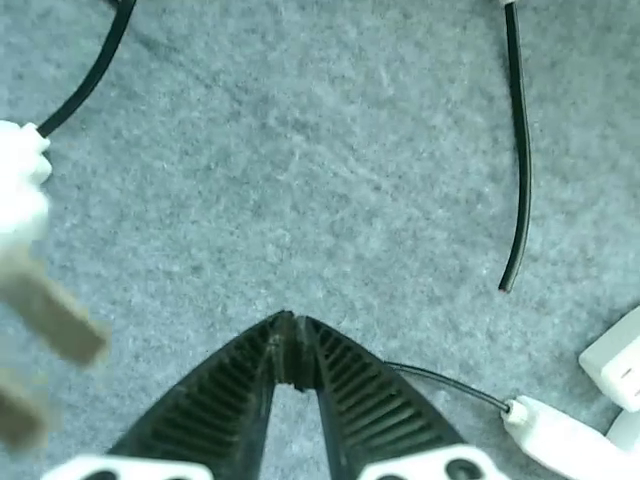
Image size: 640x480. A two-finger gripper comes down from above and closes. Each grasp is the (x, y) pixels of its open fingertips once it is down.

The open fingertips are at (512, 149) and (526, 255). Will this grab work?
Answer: No

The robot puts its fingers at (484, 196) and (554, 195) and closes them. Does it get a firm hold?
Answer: Yes

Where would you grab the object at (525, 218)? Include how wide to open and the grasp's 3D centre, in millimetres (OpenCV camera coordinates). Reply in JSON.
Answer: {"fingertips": [[489, 214], [543, 227]], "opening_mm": 27, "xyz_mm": [88, -9, 215]}

